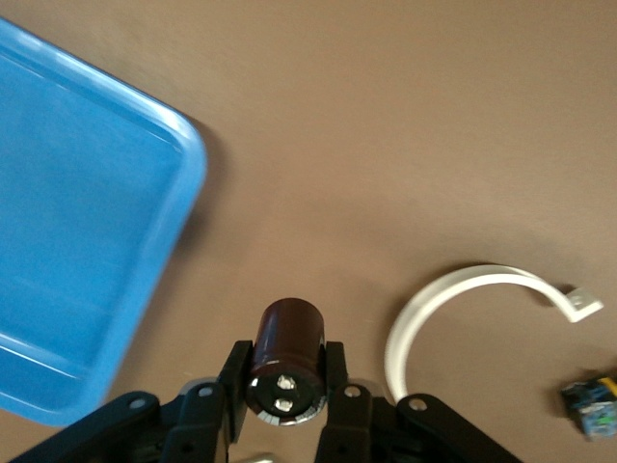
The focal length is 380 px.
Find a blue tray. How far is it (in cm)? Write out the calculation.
Pixel: (103, 164)
Edges: (102, 72), (102, 398)
Apparent span = 398 − 72 = 326 px
Actual span ≈ 24.0 cm
Distance from the camera = focal length × actual span / apparent span = 380 × 24.0 / 326 = 28.0 cm
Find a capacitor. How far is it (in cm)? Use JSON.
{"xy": [285, 390], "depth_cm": 13.6}
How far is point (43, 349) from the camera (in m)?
0.310
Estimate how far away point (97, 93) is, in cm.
24.4
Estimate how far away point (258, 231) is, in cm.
29.2
